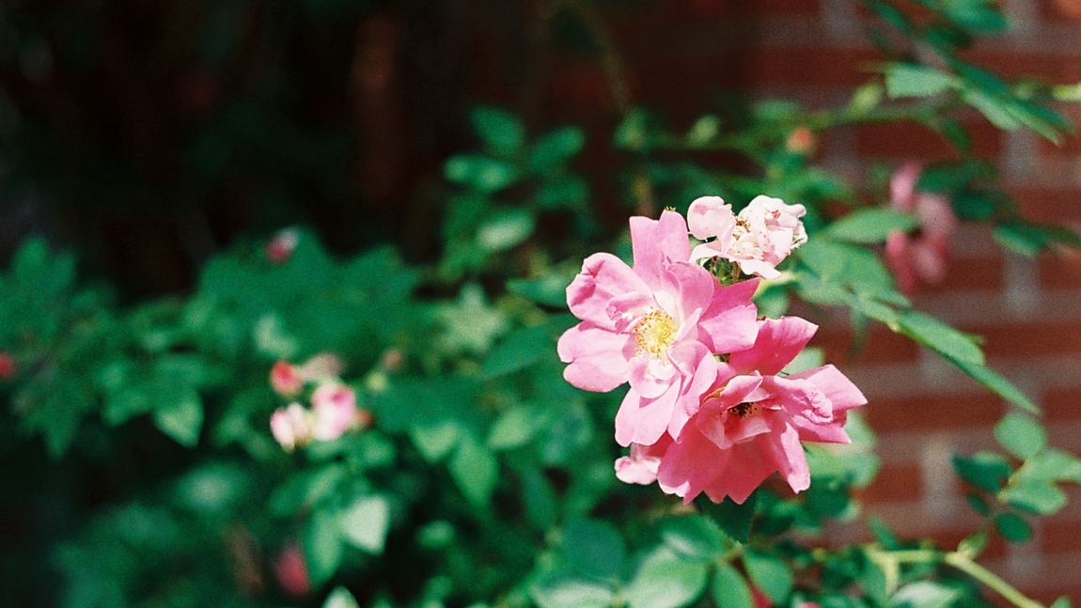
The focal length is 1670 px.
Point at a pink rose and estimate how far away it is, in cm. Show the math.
Location: (758, 420)
Opposite edges: (668, 492), (834, 366)
Size in pixels = sqrt((834 - 668)**2 + (492 - 366)**2) = 208 px
Real size ~ 6.4 cm
Distance from the camera = focal length * real size / size in pixels = 1670 * 6.4 / 208 = 51.4 cm
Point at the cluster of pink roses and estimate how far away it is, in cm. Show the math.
Location: (705, 352)
Opposite edges: (649, 218), (752, 490)
Size in pixels = sqrt((752 - 649)**2 + (490 - 218)**2) = 291 px
Real size ~ 9.0 cm
Distance from the camera = focal length * real size / size in pixels = 1670 * 9.0 / 291 = 51.6 cm
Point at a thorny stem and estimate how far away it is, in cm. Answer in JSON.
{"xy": [1011, 595], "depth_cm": 63.9}
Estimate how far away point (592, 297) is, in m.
0.53
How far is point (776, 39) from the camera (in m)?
0.93
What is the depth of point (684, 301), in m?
0.51
